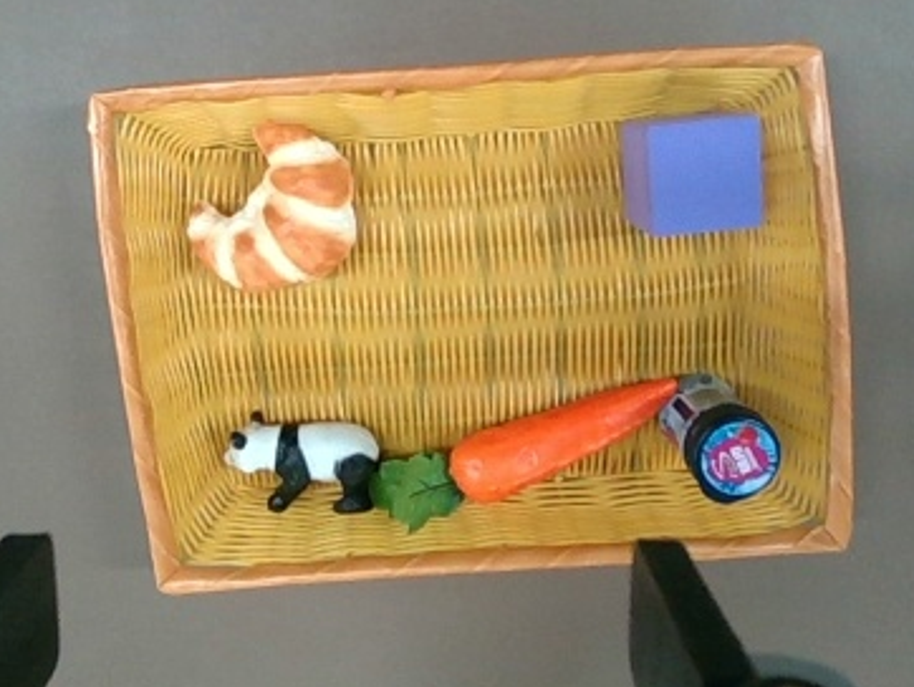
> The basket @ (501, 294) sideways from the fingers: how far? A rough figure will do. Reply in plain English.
The lateral offset of the basket from the gripper fingertips is 7 cm to the right.
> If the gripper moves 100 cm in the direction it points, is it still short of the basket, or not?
nope
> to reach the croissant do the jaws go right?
nope
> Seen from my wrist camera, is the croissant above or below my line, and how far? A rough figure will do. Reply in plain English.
In the gripper's frame, the croissant's up/down displacement from the approach line is 3 cm up.
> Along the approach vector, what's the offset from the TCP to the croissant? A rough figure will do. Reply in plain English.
Projected onto the approach axis, the distance from the fingertips to the croissant comes to 38 cm.
